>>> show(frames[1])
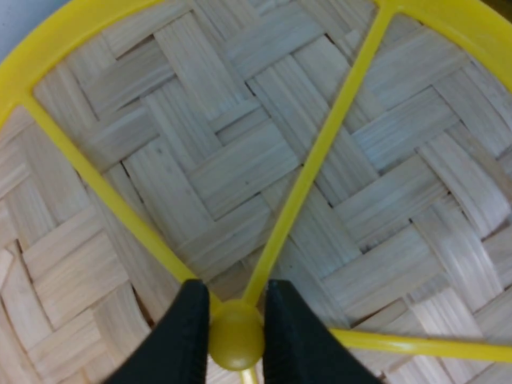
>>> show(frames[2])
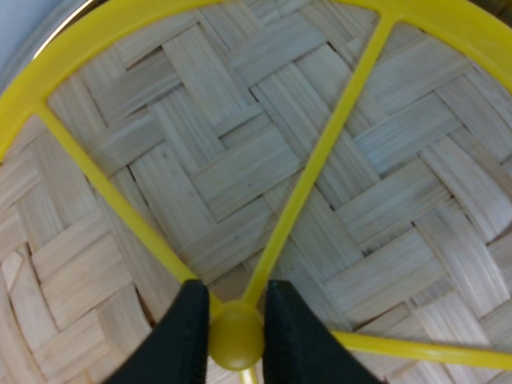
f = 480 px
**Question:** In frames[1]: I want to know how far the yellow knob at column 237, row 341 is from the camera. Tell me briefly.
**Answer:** That's 4.3 inches.

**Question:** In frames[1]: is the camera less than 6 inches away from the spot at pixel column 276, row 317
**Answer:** Yep.

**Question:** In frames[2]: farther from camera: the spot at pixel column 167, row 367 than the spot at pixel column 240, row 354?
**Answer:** Nope.

